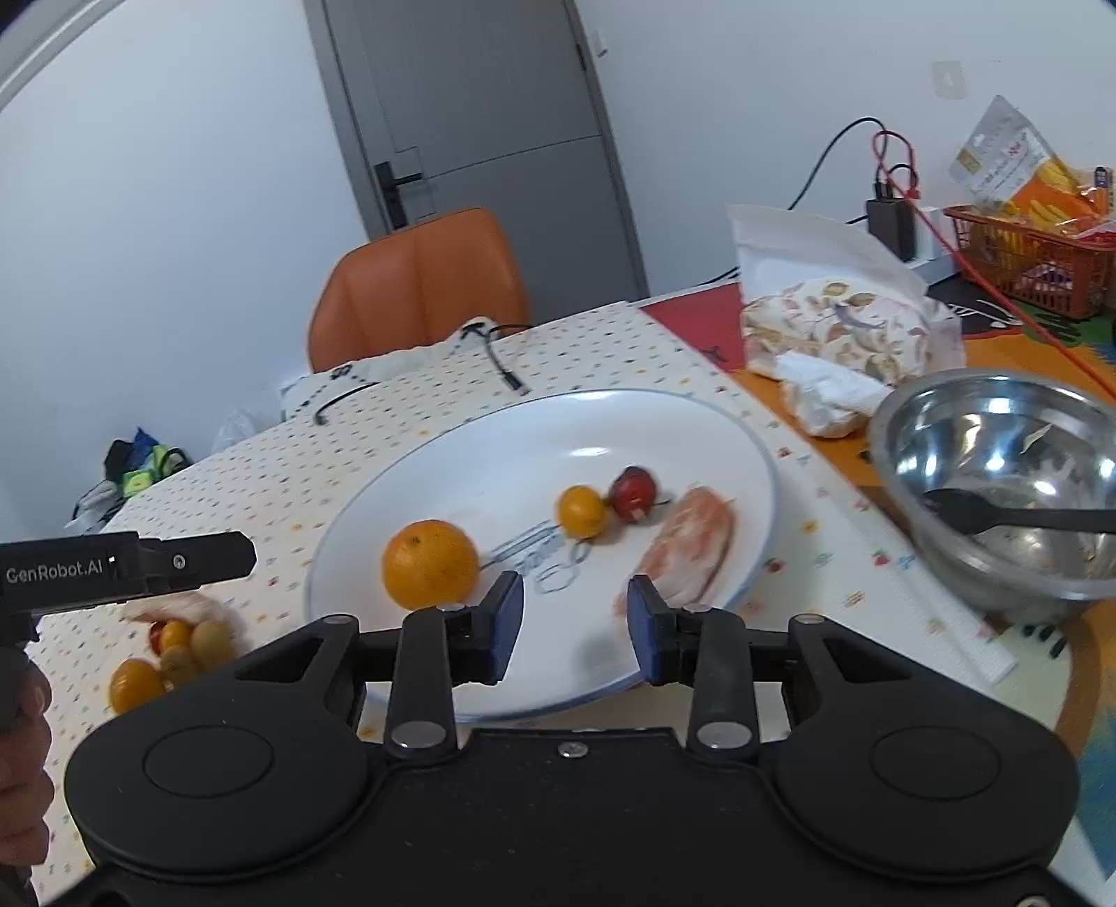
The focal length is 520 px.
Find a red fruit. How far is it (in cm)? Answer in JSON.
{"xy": [633, 488], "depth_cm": 23.1}
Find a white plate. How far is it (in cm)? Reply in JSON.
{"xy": [446, 474], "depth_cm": 28.9}
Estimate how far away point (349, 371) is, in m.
0.893
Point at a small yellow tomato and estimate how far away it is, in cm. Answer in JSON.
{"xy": [579, 511], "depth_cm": 22.9}
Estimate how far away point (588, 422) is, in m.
0.290
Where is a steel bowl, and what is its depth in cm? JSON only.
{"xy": [1004, 447], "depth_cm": 17.9}
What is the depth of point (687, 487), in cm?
23.5
